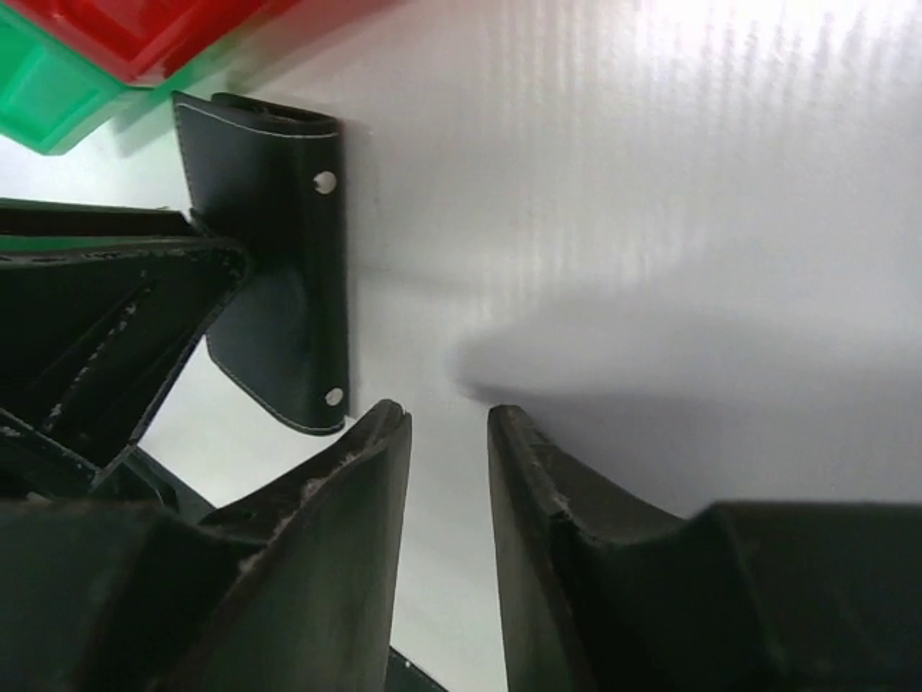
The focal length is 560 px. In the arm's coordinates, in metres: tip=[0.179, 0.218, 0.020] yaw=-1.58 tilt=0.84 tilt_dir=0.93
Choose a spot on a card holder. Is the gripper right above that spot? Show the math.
Card holder: pixel (264, 162)
Where the gripper would land: (478, 399)
Error right in the picture ≈ -0.063 m
Error up in the picture ≈ 0.061 m
Picture right, in the arm's axes = (cos(yaw), sin(yaw)) = (cos(-1.58), sin(-1.58)) = (-0.009, -1.000)
Picture up, in the arm's axes = (-sin(yaw), cos(yaw)) = (1.000, -0.009)
Move = error right * picture right + error up * picture up = -0.063 * (-0.009, -1.000) + 0.061 * (1.000, -0.009) = (0.062, 0.062) m
Goal = tip + move = (0.179, 0.218) + (0.062, 0.062) = (0.241, 0.280) m
Length of the move = sqrt(0.062^2 + 0.062^2) = 0.088 m
Lined up (within 0.02 m)? 0.088 >= 0.02, so no
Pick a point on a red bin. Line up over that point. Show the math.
Red bin: pixel (139, 39)
Where the gripper would land: (478, 399)
Error right in the picture ≈ -0.089 m
Error up in the picture ≈ 0.092 m
Picture right, in the arm's axes = (cos(yaw), sin(yaw)) = (cos(-1.58), sin(-1.58)) = (-0.009, -1.000)
Picture up, in the arm's axes = (-sin(yaw), cos(yaw)) = (1.000, -0.009)
Move = error right * picture right + error up * picture up = -0.089 * (-0.009, -1.000) + 0.092 * (1.000, -0.009) = (0.093, 0.088) m
Goal = tip + move = (0.179, 0.218) + (0.093, 0.088) = (0.272, 0.306) m
Length of the move = sqrt(0.093^2 + 0.088^2) = 0.128 m
Lined up to begin with (within 0.02 m)? 0.128 >= 0.02, so no
